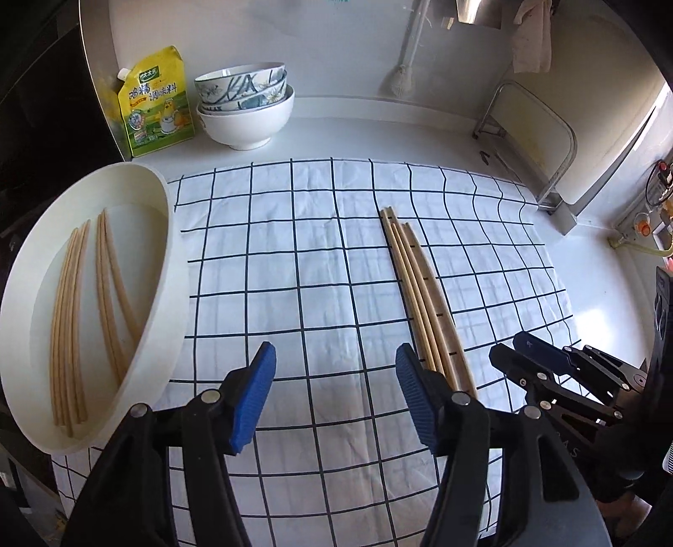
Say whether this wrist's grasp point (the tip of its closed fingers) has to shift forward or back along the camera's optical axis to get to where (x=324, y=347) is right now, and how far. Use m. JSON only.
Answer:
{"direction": "forward", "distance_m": 0.075}

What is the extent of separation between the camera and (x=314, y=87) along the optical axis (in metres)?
0.338

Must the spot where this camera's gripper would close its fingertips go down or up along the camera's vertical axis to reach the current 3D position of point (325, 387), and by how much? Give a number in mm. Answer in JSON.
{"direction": "down", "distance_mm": 48}

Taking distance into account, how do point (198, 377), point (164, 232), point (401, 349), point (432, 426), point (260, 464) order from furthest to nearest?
point (164, 232) > point (198, 377) > point (260, 464) > point (401, 349) > point (432, 426)

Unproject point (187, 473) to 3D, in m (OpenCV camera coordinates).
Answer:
(-0.037, 0.047, 0.043)

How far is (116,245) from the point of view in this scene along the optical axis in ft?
0.656

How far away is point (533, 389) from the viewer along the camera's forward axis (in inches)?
4.24

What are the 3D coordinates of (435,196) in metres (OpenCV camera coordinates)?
(0.128, -0.110, 0.299)

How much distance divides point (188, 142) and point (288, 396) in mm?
408

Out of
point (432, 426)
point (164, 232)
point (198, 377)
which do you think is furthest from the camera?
point (164, 232)

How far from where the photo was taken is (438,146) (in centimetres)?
38.4

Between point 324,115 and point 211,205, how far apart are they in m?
0.266

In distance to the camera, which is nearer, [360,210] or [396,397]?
[396,397]

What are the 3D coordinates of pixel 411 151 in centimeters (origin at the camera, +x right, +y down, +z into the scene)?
(12.1, -21.0, 36.3)

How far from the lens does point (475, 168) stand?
0.370 meters

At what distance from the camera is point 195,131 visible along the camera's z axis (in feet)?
1.090

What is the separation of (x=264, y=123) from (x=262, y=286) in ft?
0.680

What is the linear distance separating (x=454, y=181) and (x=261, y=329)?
28.8cm

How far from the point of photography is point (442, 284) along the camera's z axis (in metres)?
0.248

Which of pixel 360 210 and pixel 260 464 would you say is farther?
pixel 360 210

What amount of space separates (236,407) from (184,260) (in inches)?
6.22

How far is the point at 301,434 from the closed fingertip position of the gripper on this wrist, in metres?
0.095

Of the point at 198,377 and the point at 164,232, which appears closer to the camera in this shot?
the point at 198,377

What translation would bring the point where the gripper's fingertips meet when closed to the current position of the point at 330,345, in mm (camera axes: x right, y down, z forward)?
(-4, 17, 77)

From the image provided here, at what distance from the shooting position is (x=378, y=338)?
21.6 centimetres

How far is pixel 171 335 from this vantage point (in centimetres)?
15.3

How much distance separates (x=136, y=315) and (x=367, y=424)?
0.216 meters
